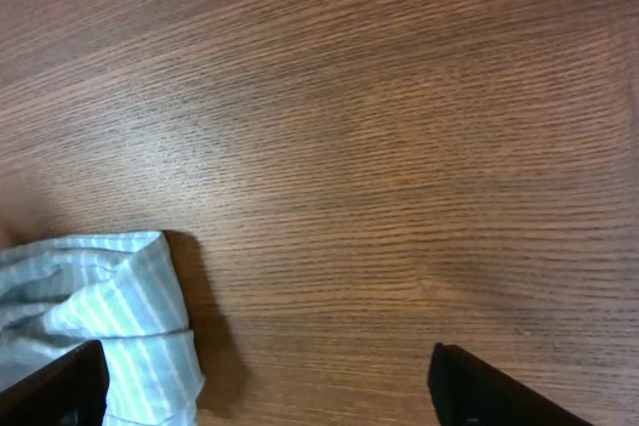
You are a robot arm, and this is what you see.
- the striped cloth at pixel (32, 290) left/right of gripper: left
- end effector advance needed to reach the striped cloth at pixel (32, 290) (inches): 4.7
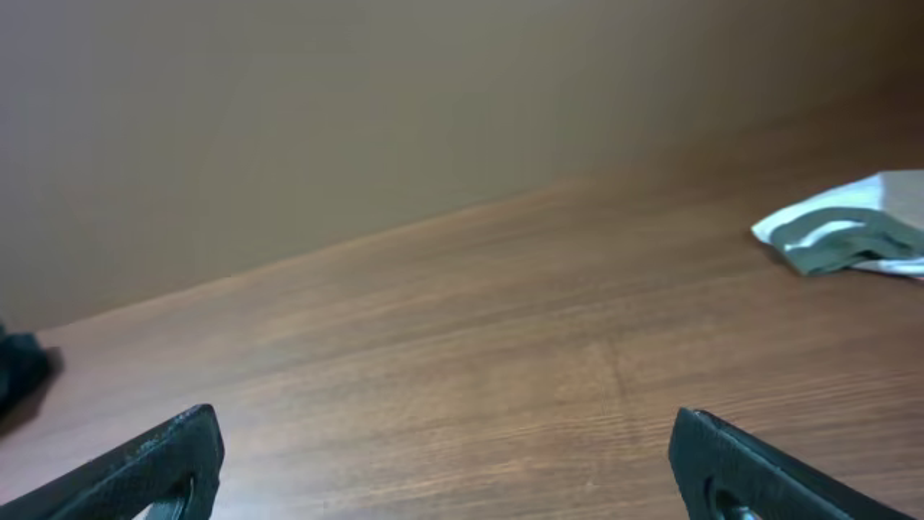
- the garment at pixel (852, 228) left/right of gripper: right
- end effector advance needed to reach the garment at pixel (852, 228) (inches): 9.8
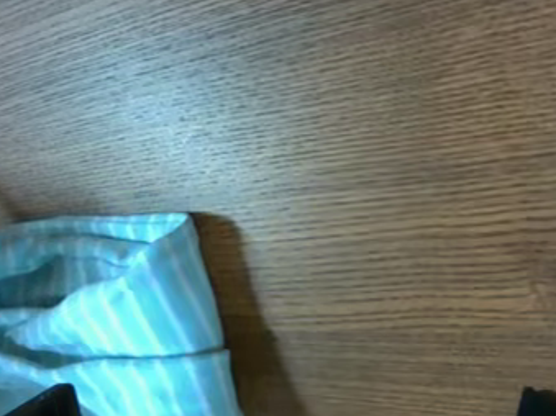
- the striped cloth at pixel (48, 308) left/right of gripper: left
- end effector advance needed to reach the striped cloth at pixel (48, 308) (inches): 4.1
